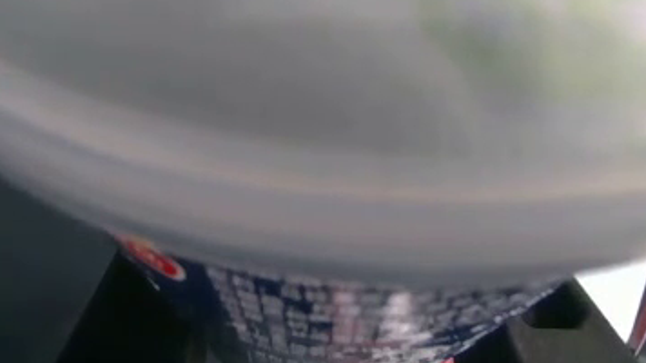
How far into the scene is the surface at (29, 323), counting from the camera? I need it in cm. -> 23.4 centimetres
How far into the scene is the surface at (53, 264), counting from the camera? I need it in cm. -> 24.8 centimetres
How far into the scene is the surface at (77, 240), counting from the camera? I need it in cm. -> 25.5 centimetres
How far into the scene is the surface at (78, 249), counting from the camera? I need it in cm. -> 25.3 centimetres
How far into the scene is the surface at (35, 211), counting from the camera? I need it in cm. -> 25.8 centimetres
